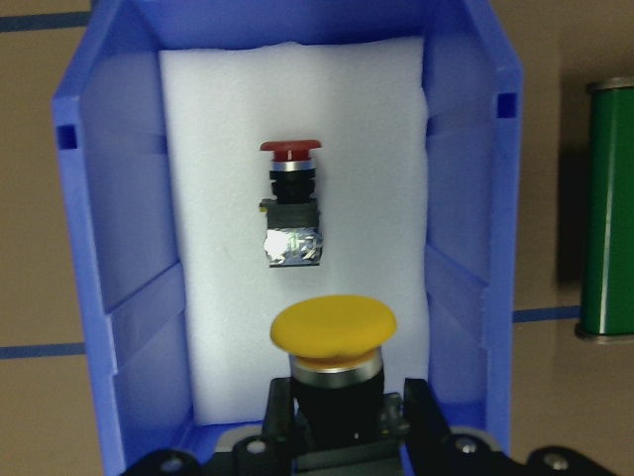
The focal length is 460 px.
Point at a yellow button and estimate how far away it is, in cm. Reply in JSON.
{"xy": [335, 327], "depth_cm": 14.2}
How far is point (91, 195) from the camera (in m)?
0.208
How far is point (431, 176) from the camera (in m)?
0.301
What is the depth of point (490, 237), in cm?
20.9
